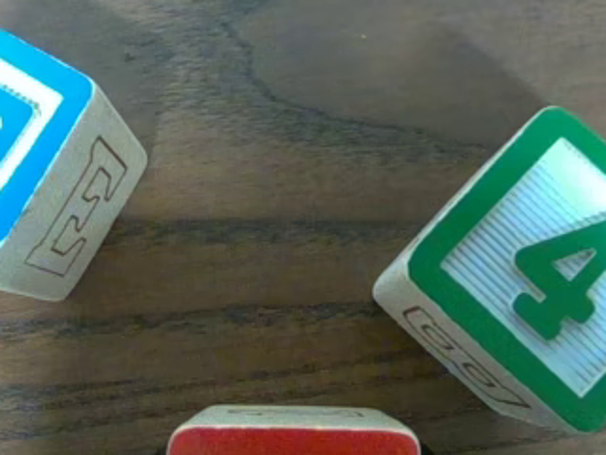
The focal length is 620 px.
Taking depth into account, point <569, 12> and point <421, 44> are 2.8 centimetres apart.
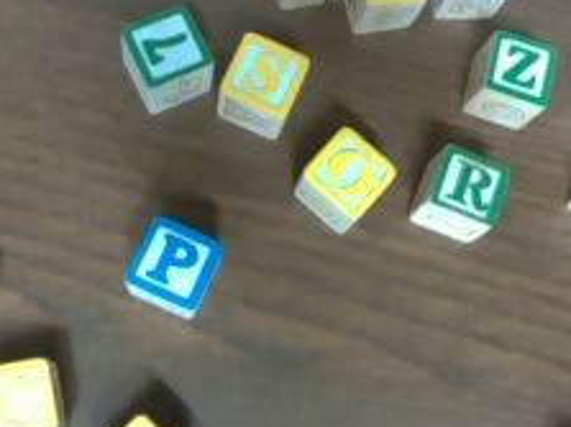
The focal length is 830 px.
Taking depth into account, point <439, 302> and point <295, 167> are 8.8 centimetres apart.
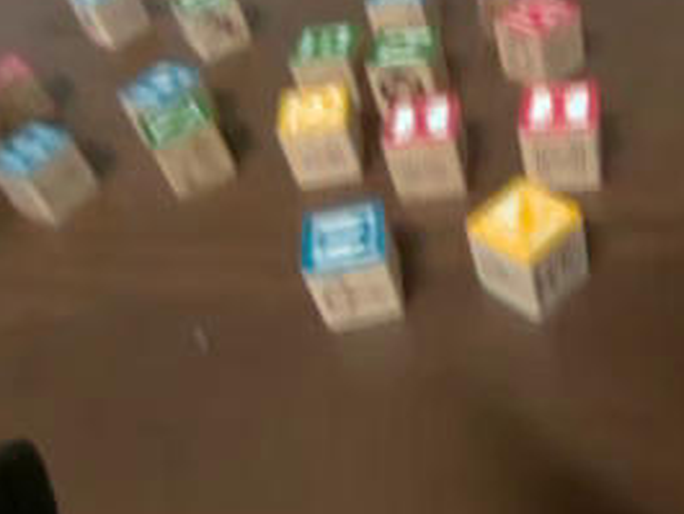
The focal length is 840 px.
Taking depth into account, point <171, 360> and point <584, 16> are 26.1 centimetres apart.
